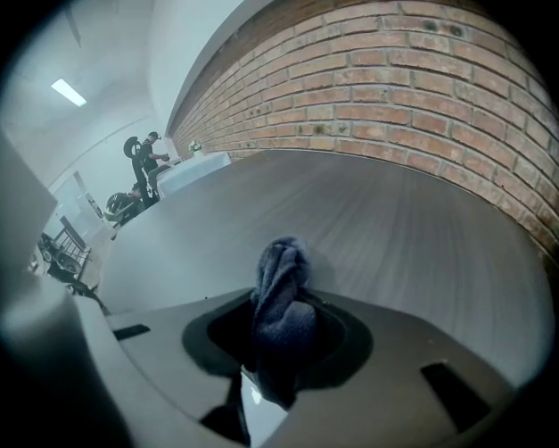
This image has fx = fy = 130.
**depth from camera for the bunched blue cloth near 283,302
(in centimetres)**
8.7 cm.

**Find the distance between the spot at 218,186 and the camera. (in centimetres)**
I'd say 38.7 cm.

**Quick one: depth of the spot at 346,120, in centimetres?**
It's 36.2 cm away.

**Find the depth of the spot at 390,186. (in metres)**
It's 0.248 m away.

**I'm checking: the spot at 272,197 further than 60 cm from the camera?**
no

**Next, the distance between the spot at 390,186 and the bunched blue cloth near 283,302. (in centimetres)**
Roughly 32.8 cm in a straight line.

